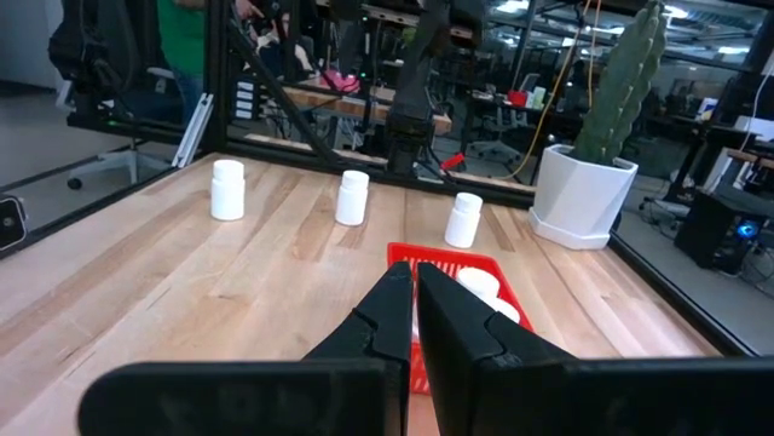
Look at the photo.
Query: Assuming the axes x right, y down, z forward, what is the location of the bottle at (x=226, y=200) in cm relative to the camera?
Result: [-20.1, -1.9, 49.8]
